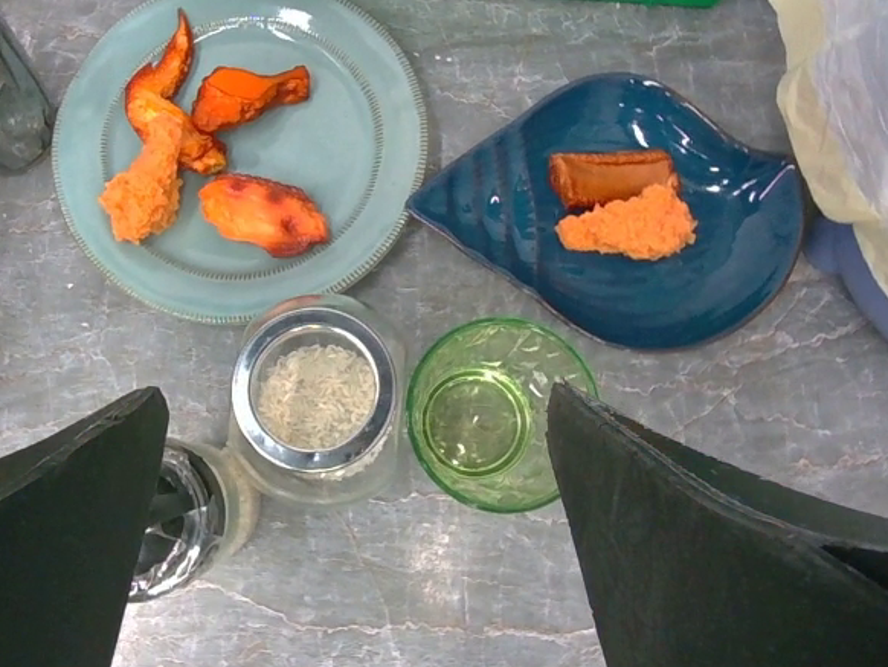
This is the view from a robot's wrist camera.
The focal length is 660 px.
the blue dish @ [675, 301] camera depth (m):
0.363
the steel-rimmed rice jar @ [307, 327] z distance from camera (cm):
27.7
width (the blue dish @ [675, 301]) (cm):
17.3
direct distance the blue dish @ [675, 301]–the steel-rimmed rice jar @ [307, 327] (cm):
21.4
